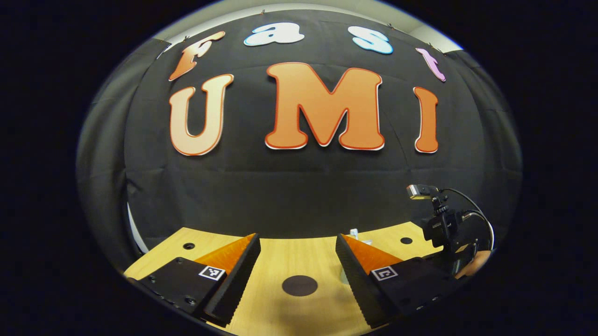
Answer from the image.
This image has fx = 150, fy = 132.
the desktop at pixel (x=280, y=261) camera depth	38.8 centimeters
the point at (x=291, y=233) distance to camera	51.4 centimeters
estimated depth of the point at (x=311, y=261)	38.3 centimeters
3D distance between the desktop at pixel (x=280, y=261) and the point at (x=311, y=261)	9.7 centimeters
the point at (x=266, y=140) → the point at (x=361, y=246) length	39.2 centimeters
